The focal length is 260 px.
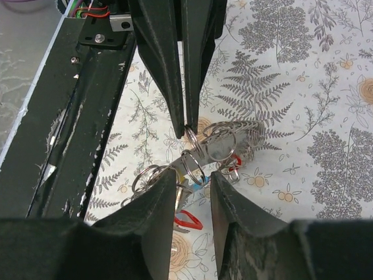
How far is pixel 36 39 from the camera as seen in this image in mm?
406

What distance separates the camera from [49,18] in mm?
421

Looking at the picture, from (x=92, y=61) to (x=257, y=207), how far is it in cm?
36.1

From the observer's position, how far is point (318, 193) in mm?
287

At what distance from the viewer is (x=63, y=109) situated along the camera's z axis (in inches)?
13.96

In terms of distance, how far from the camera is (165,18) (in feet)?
0.41

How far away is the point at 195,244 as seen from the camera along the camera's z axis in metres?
0.28

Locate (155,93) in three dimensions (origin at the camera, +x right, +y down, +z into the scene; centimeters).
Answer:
(-4.2, -6.4, 35.4)

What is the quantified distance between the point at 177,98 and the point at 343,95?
287mm

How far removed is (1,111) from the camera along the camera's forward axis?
363mm

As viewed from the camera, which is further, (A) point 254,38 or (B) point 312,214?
(A) point 254,38

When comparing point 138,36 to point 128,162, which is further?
point 128,162

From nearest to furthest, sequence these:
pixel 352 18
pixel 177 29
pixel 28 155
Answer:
1. pixel 177 29
2. pixel 28 155
3. pixel 352 18

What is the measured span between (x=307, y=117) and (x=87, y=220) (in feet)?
0.97

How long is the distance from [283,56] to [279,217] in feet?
0.72

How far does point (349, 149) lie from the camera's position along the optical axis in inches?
11.91

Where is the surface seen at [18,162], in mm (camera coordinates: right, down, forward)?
(-213, 29, 330)
